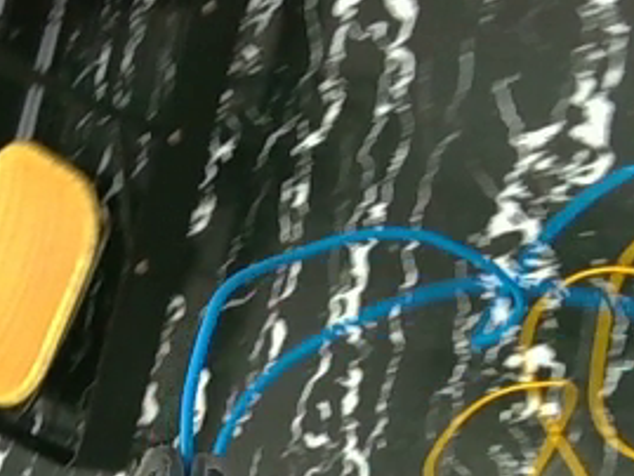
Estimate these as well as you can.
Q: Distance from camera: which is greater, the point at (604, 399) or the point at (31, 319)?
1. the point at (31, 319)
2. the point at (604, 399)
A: 1. the point at (31, 319)
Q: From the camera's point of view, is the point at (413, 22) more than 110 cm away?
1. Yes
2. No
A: 2. No
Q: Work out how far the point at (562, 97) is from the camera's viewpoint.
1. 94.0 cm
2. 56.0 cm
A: 2. 56.0 cm
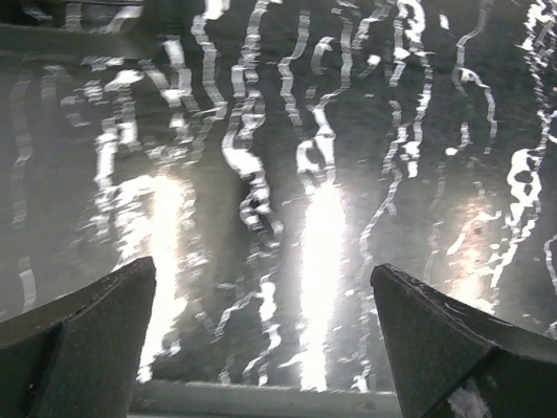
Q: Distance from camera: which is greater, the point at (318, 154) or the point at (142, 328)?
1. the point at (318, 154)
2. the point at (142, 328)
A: 1. the point at (318, 154)
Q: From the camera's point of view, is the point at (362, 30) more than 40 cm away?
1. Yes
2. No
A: 2. No
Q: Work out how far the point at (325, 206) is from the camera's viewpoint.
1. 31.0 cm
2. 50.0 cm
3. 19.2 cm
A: 1. 31.0 cm
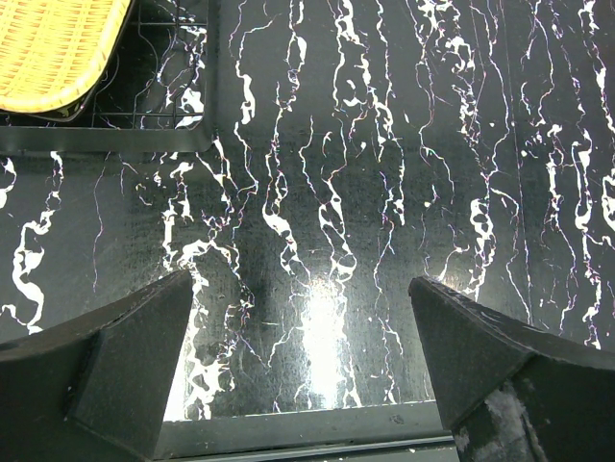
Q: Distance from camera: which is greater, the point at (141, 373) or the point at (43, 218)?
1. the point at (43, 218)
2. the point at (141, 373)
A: 1. the point at (43, 218)
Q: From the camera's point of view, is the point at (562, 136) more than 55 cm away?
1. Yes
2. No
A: 2. No
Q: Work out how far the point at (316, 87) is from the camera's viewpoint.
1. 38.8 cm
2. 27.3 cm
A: 1. 38.8 cm
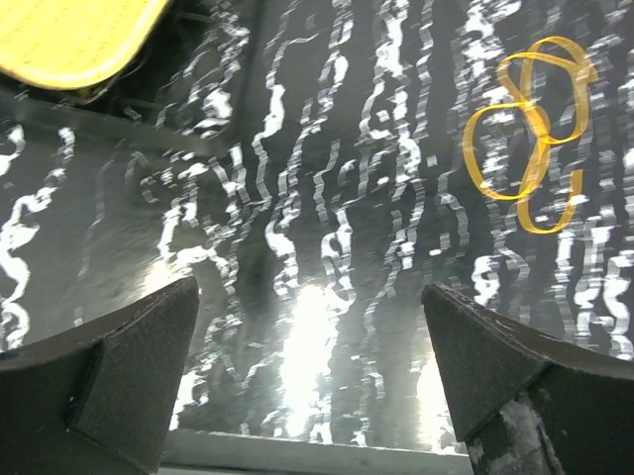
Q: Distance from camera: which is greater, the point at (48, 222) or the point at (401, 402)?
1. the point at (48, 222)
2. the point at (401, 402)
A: 2. the point at (401, 402)
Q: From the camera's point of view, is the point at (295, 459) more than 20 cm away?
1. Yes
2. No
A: 1. Yes
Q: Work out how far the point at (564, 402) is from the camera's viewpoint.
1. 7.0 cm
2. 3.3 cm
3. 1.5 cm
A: 1. 7.0 cm
